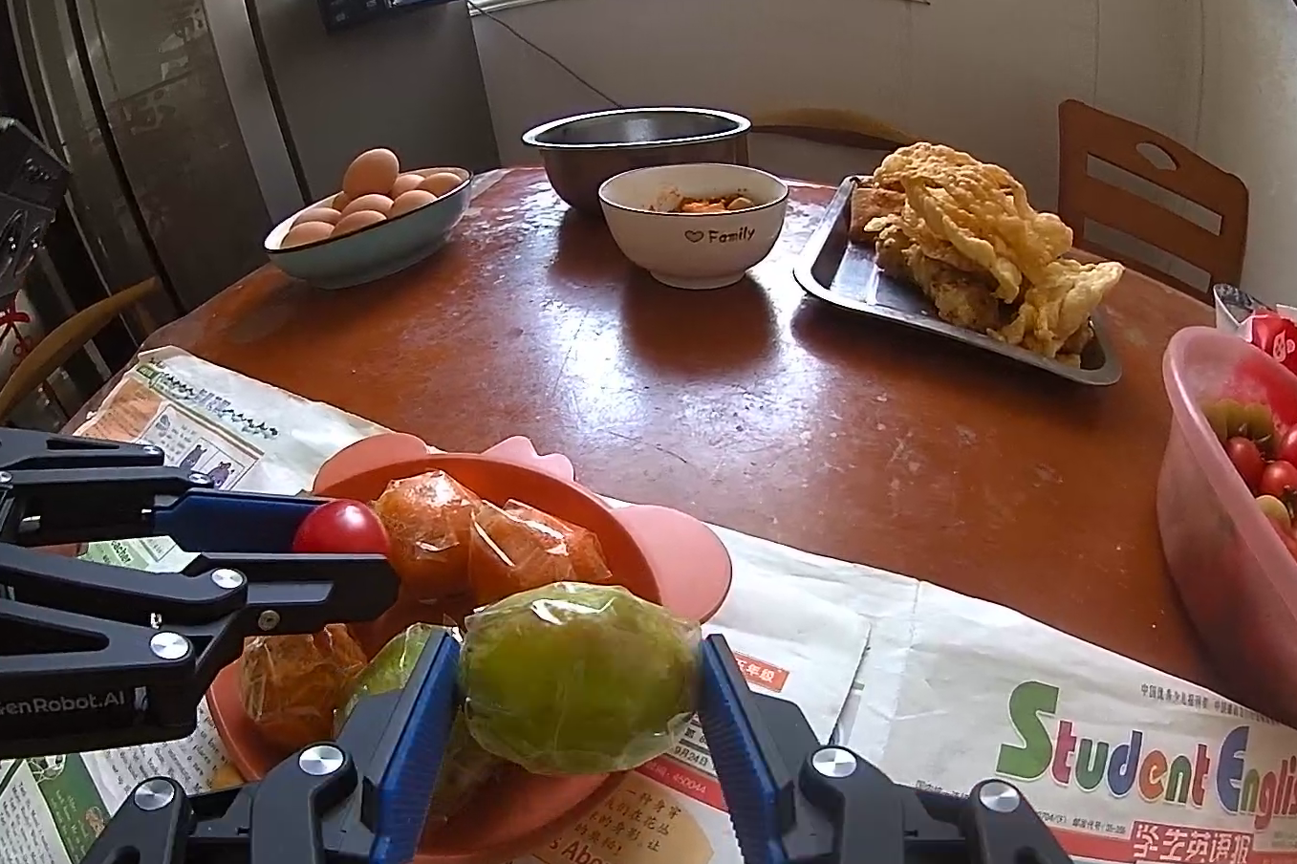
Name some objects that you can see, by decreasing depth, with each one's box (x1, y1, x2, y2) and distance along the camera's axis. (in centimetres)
1. brown egg: [343, 148, 400, 199]; 42.3 cm
2. brown egg: [281, 220, 335, 248]; 40.2 cm
3. light blue bowl: [264, 168, 472, 289]; 39.0 cm
4. stainless steel basin: [523, 107, 750, 214]; 37.0 cm
5. metal tray: [795, 177, 1122, 386]; 33.3 cm
6. white ceramic bowl: [599, 163, 789, 289]; 29.9 cm
7. orange plastic-wrapped fruit: [374, 470, 482, 599]; 17.5 cm
8. orange plastic-wrapped fruit: [468, 500, 610, 605]; 16.1 cm
9. orange plastic-wrapped fruit: [241, 624, 367, 752]; 14.5 cm

